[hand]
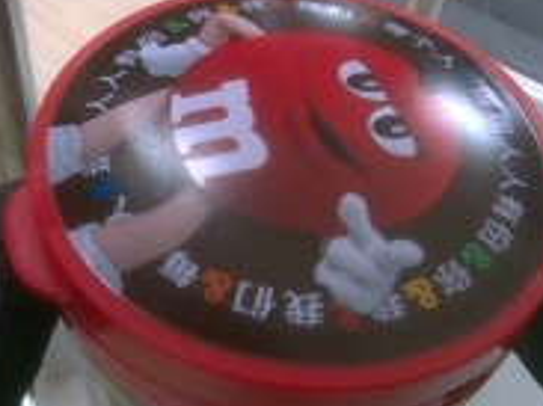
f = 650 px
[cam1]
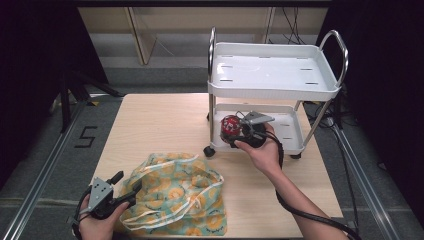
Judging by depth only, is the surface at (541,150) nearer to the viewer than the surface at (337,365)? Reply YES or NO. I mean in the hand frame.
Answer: NO
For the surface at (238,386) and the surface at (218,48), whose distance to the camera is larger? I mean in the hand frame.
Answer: the surface at (218,48)
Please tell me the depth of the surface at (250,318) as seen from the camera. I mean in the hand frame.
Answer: around 2.5 in
